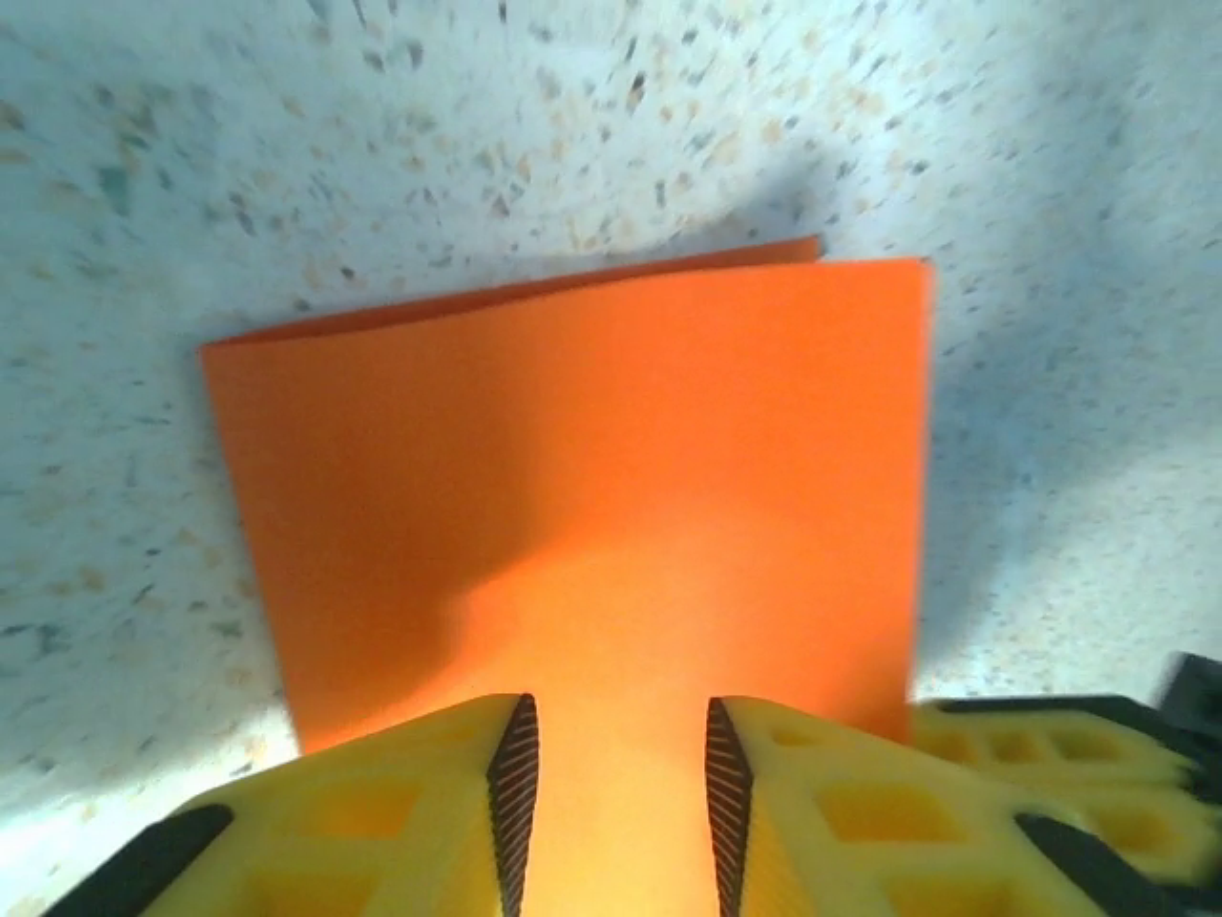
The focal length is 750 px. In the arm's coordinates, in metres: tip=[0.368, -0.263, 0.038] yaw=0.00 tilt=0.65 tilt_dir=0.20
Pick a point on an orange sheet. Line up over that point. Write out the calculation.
Orange sheet: pixel (625, 501)
Going straight down, the gripper lands at: (535, 651)
Error right in the image ≈ 0.015 m
Error up in the image ≈ 0.020 m
Image right, in the arm's axes = (cos(yaw), sin(yaw)) = (cos(0.00), sin(0.00)) = (1.000, 0.000)
Image up, in the arm's axes = (-sin(yaw), cos(yaw)) = (0.000, 1.000)
Move = error right × image right + error up × image up = 0.015 × (1.000, 0.000) + 0.020 × (0.000, 1.000) = (0.015, 0.020) m
Goal = tip + move = (0.368, -0.263) + (0.015, 0.020) = (0.383, -0.243) m
Distance to move = √(0.015² + 0.020²) = 0.025 m
Lined up before the move (within 0.02 m)? 0.025 ≥ 0.02, so no
